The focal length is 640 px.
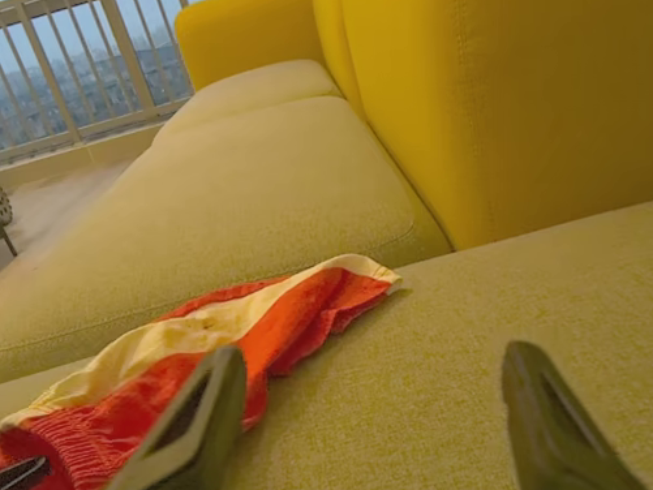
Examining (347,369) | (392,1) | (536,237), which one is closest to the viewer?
(347,369)

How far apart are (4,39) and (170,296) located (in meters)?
3.004

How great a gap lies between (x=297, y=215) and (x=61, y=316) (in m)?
0.288

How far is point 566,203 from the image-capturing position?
1.915ft

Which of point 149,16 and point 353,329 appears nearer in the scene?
point 353,329

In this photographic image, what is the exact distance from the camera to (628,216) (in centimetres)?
47.8

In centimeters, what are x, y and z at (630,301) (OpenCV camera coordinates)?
(17.6, 3.3, 36.3)

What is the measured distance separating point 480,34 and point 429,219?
228 mm

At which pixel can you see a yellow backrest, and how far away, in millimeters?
(545, 11), 519 millimeters

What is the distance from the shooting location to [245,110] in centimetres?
161.8

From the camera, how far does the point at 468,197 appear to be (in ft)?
2.001

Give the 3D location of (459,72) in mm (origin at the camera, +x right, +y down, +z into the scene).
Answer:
(116, -150, 556)

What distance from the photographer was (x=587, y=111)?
54.8cm

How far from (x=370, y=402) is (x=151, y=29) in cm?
319.0

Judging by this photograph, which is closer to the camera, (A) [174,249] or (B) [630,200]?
(B) [630,200]

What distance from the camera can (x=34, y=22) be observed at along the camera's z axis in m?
3.153

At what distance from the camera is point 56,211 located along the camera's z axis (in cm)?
260.3

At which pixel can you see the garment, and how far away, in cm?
(257,321), 38.3 cm

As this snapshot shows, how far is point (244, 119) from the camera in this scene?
1436mm
